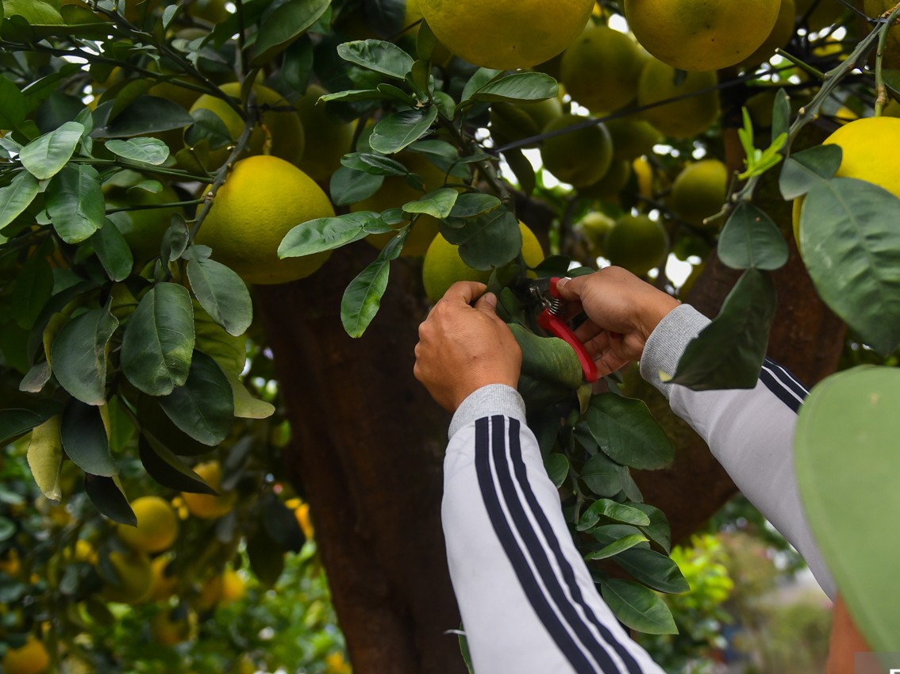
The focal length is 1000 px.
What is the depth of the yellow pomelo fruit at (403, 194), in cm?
122.3
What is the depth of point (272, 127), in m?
1.288
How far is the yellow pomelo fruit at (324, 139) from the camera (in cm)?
137.6
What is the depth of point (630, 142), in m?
1.830
